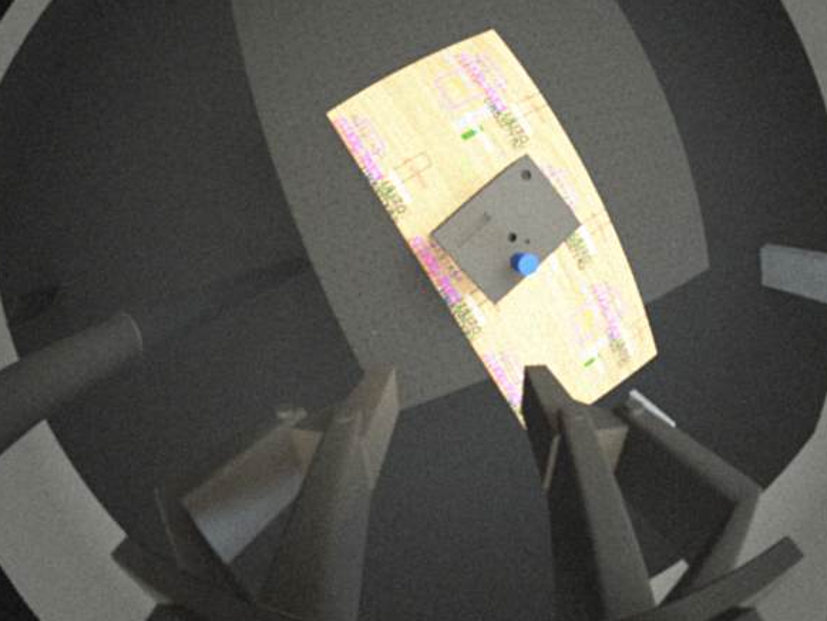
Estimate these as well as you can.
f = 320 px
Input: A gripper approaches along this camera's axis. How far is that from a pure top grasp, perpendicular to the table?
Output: 15 degrees
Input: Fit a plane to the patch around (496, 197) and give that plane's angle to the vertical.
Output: 90 degrees
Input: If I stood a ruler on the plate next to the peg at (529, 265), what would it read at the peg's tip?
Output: 2.8cm
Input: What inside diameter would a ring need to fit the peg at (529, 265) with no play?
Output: 1.8cm
